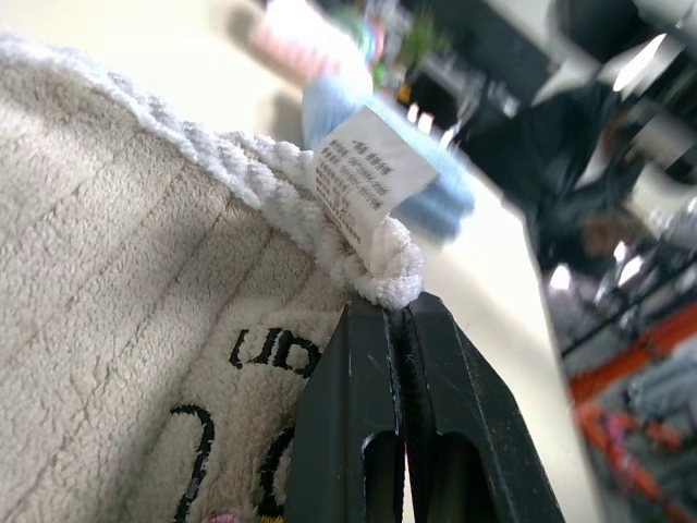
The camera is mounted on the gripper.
Looking through the camera, the white care label at (365, 180) is about 9.1 centimetres away.
Looking through the camera, pixel (228, 354) is about 9.1 centimetres away.
Looking through the camera, pixel (390, 191) is about 8.8 centimetres away.
Looking through the camera, pixel (454, 223) is about 36.3 centimetres away.
Looking through the camera, pixel (254, 143) is about 12.0 centimetres away.
